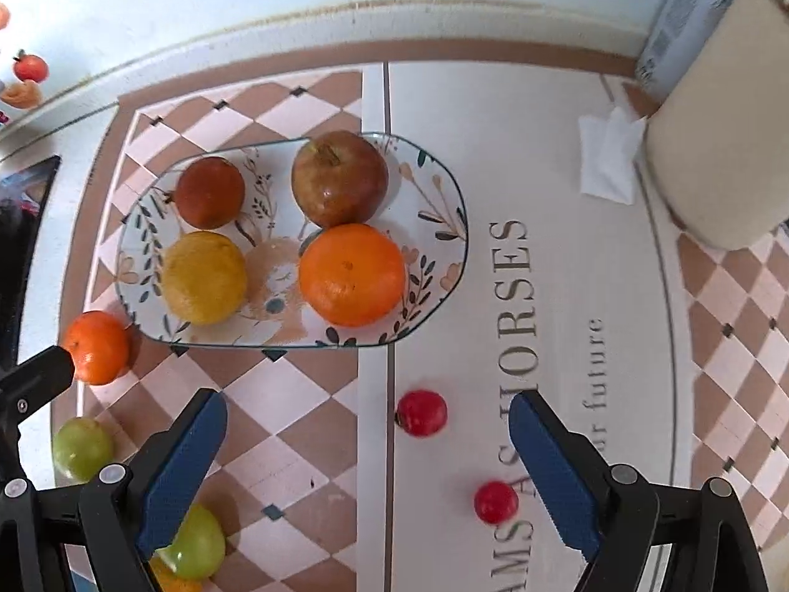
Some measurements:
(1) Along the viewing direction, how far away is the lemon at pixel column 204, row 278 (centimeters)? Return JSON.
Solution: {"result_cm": 22.6}
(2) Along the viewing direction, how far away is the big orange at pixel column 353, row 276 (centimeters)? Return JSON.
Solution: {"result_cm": 21.5}
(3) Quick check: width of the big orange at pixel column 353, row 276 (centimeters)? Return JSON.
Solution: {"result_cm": 6.0}
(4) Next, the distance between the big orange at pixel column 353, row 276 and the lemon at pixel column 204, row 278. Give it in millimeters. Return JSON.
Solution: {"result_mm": 94}
